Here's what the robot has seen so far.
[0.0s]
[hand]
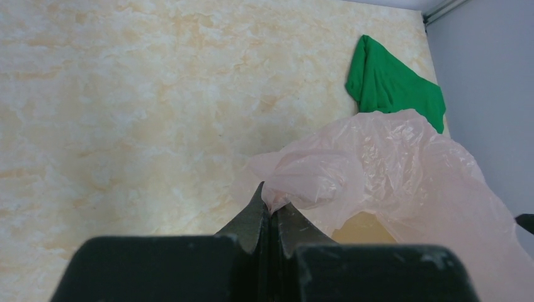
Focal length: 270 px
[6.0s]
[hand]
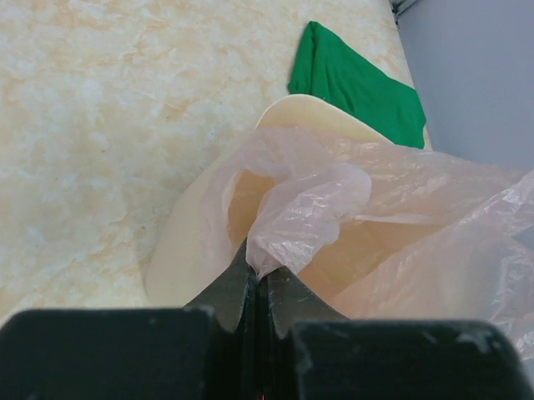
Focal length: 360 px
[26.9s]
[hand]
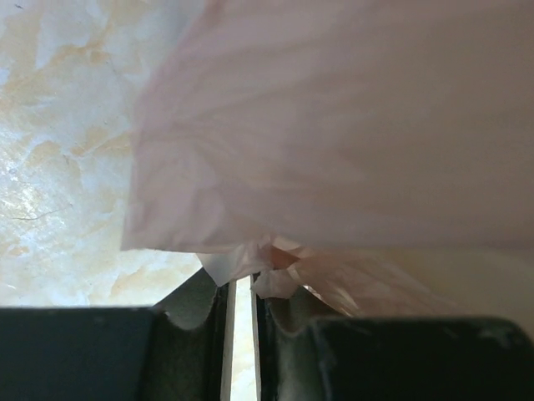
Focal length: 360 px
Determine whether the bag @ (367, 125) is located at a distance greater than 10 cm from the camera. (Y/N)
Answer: Y
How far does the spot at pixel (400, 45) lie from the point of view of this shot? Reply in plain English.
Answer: As far as I can tell, the spot at pixel (400, 45) is 15.5 cm from the camera.
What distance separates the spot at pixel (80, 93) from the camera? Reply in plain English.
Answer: The photo places the spot at pixel (80, 93) at a depth of 12.5 cm.
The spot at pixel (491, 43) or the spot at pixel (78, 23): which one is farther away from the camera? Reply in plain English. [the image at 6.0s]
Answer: Of the spot at pixel (491, 43) and the spot at pixel (78, 23), the one with the larger depth is the spot at pixel (491, 43).
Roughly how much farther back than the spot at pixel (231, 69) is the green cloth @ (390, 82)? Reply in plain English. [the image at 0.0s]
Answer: Behind the spot at pixel (231, 69), at a greater camera distance, sits the green cloth @ (390, 82), by 14.9 cm.
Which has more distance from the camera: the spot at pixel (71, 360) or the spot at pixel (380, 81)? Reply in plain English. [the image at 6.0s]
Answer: Between the spot at pixel (380, 81) and the spot at pixel (71, 360), the greater distance from the camera belongs to the spot at pixel (380, 81).
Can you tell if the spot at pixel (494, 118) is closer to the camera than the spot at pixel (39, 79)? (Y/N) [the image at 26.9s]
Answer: N
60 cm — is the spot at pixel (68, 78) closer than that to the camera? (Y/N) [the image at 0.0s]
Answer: Y
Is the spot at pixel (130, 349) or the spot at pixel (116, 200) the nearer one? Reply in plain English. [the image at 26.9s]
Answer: Comparing the spot at pixel (130, 349) with the spot at pixel (116, 200), the nearer to the camera is the spot at pixel (130, 349).
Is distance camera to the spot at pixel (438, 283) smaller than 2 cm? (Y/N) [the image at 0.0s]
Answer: N
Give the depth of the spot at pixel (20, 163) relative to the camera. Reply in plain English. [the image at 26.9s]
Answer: The spot at pixel (20, 163) appears at a camera distance of 12.8 cm.
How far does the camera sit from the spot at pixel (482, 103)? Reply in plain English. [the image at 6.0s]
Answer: As far as I can tell, the spot at pixel (482, 103) is 74.9 cm from the camera.
